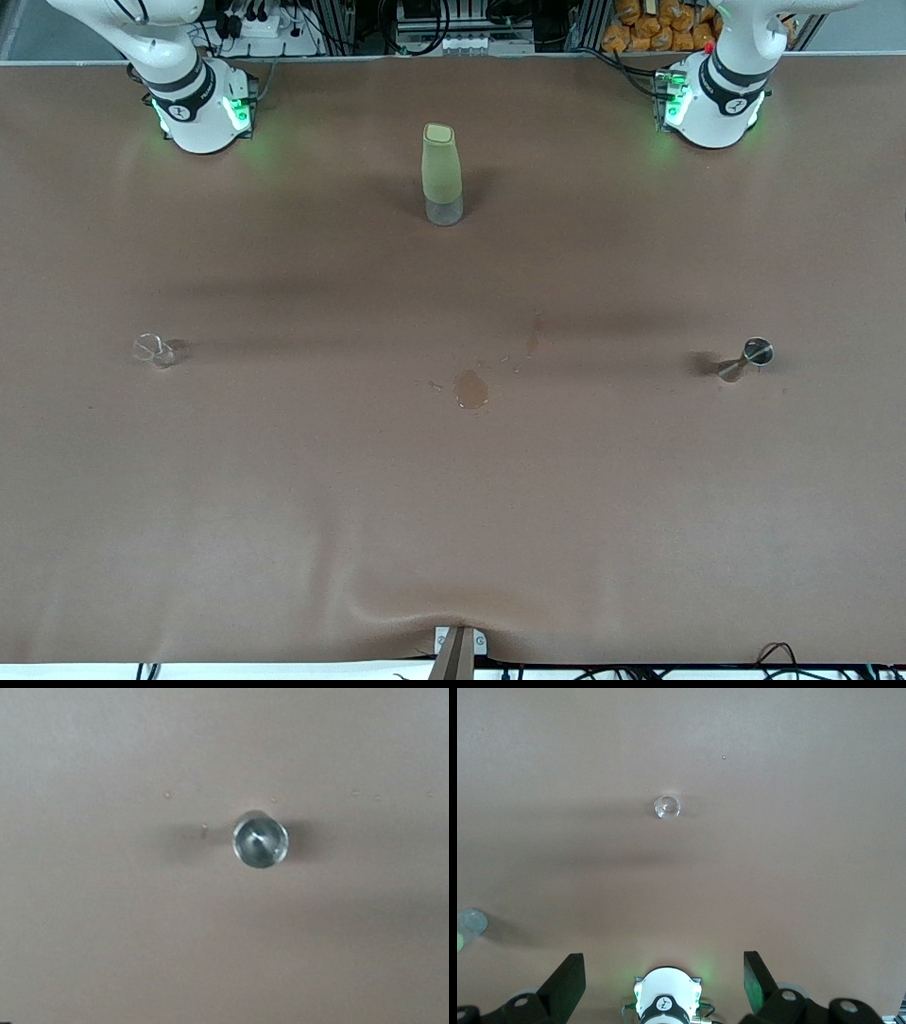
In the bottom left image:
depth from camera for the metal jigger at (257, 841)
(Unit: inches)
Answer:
The metal jigger at (257, 841) has a depth from the camera of 20.1 inches.
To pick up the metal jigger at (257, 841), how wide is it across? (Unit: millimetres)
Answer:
The physical width of the metal jigger at (257, 841) comes out to 51 millimetres.
